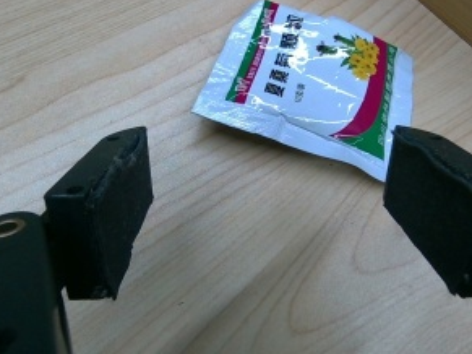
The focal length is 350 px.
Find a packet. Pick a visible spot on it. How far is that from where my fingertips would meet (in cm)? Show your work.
Where the fingertips would meet: at (276, 165), depth ≈ 11.2 cm
Packet: at (308, 86), depth ≈ 13.6 cm
Forward = object depth − fingertip depth = 13.6 − 11.2 = 2.4 cm
Right of the fingertips ≈ 1.5 cm
Down from the fingertips ≈ -3.0 cm
Total distance = √(forward² + right² + down²) = √(2.4² + 1.5² + (-3.0)²) = 4.1 cm
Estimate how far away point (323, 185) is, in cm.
13.0
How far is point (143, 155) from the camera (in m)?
0.095
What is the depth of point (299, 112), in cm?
13.1
